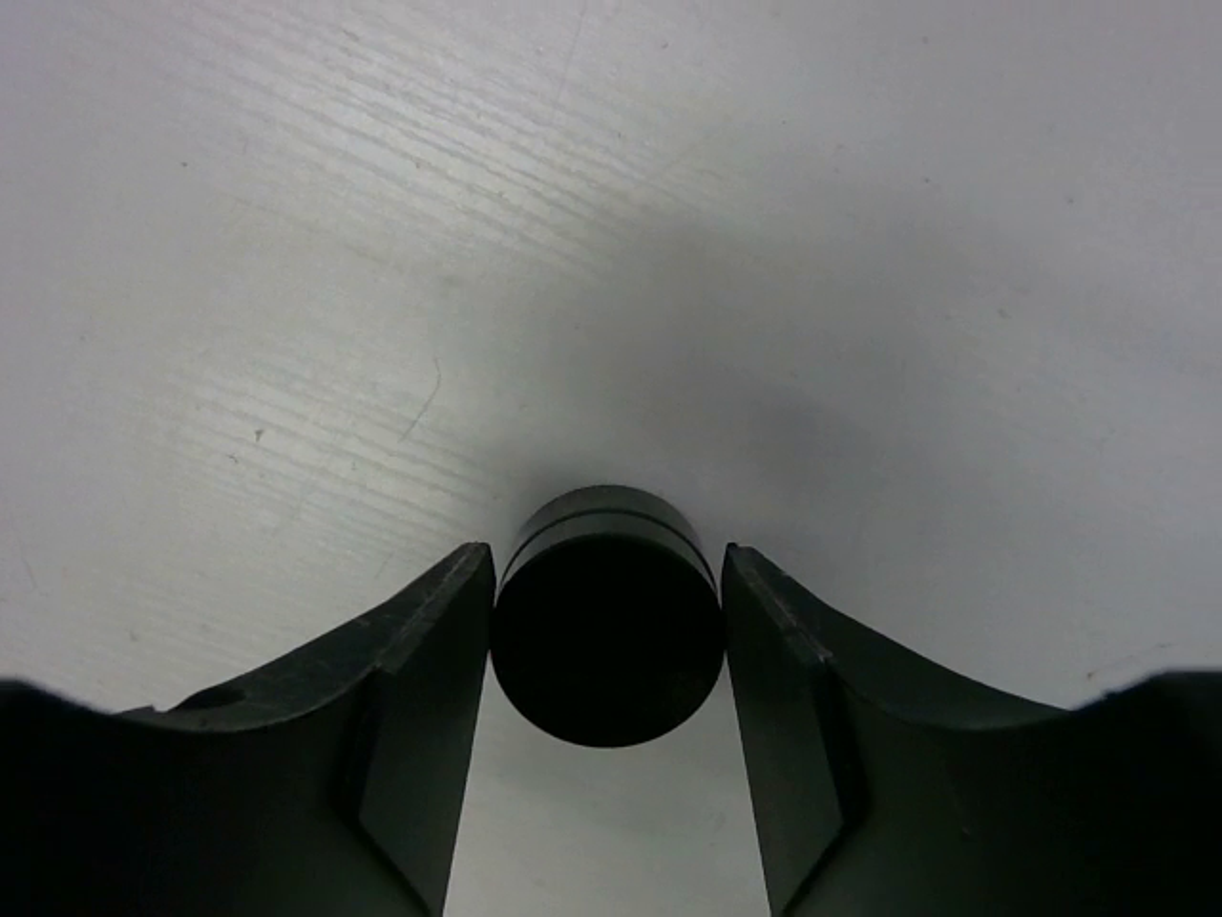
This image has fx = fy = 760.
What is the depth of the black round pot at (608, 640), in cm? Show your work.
Physical size ≈ 5.2 cm
Opposite edges: (608, 486), (608, 746)
Apparent size = 746 - 486 = 260 px
Depth = focal length * physical size / apparent size = 760 * 5.2 / 260 = 15.2 cm
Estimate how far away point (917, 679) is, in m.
0.080
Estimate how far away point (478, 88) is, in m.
0.146
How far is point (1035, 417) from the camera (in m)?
0.163
